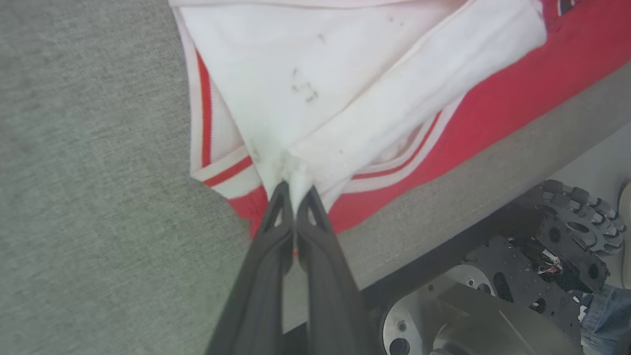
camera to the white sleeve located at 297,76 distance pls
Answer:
4.5 inches
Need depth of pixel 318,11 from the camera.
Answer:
4.5 inches
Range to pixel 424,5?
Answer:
5.0 inches
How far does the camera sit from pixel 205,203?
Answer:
4.6 inches
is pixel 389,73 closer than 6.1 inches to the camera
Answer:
yep
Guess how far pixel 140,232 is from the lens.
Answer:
4.3 inches
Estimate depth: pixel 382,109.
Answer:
4.6 inches
